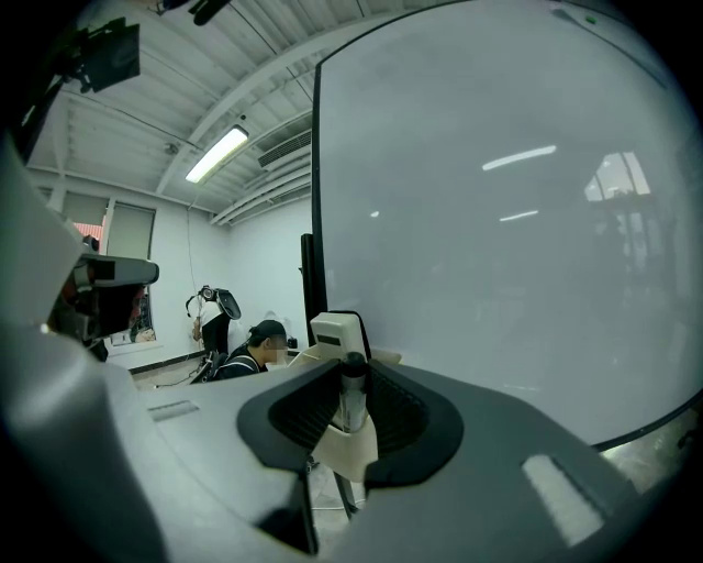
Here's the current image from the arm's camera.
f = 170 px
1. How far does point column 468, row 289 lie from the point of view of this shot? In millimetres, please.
It's about 145 mm away.
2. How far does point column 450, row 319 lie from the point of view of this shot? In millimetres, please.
It's about 156 mm away.
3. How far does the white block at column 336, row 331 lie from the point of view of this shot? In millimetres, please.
It's about 160 mm away.
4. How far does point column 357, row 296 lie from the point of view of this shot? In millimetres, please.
It's about 220 mm away.
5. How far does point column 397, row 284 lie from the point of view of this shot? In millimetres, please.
It's about 189 mm away.
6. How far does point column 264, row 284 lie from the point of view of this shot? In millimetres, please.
It's about 2837 mm away.
